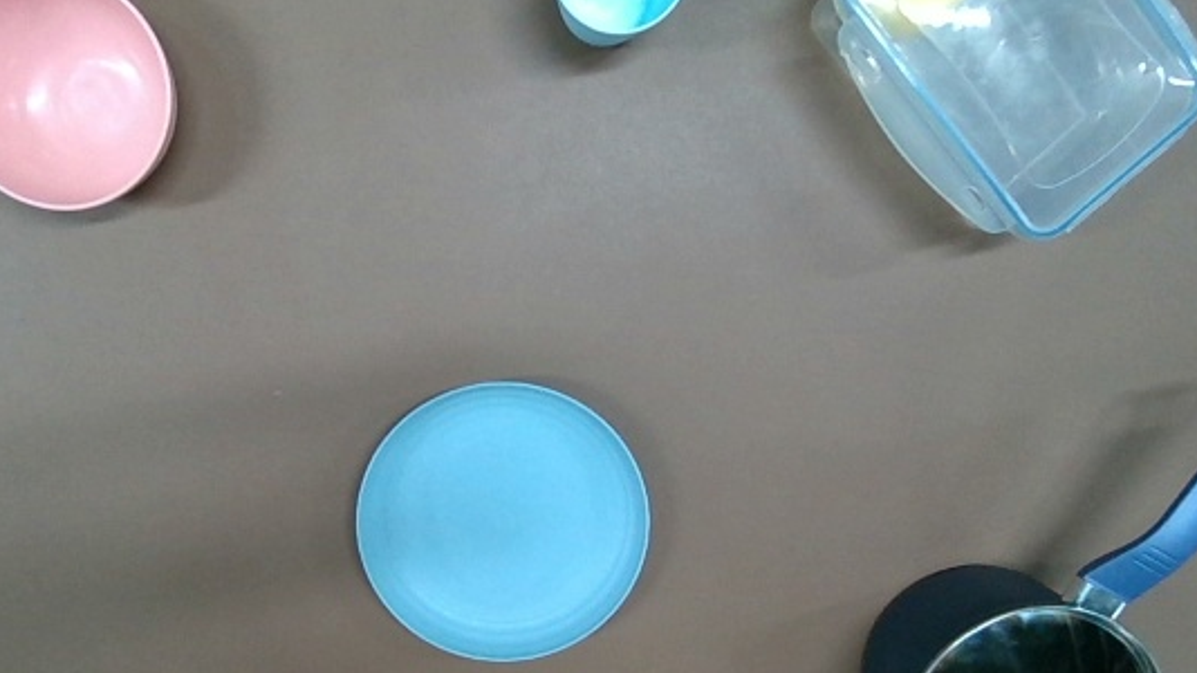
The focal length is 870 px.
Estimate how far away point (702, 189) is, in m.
0.57
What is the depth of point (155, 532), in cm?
62.0
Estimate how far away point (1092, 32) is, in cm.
51.2
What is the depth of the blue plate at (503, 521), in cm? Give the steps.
Real size ≈ 20.7 cm
Edge pixels: (355, 522), (651, 522)
Size in pixels = 651 − 355 = 296 px
Distance = focal length × real size / size in pixels = 870 × 20.7 / 296 = 60.8 cm
